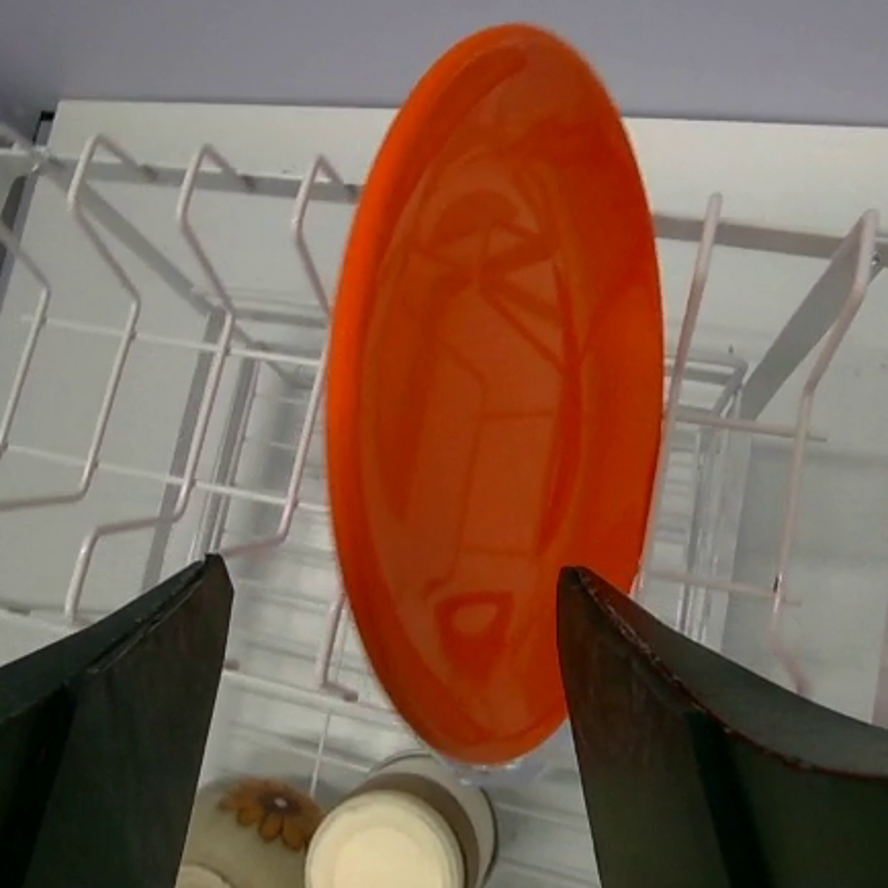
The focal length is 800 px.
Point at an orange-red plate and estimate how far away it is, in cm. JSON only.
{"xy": [496, 395], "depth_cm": 18.4}
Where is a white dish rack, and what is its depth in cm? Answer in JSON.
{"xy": [142, 428], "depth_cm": 52.7}
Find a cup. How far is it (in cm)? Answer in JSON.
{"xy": [400, 856], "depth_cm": 31.8}
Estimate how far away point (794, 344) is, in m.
0.297
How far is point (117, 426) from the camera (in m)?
0.531
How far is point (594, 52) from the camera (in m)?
0.454
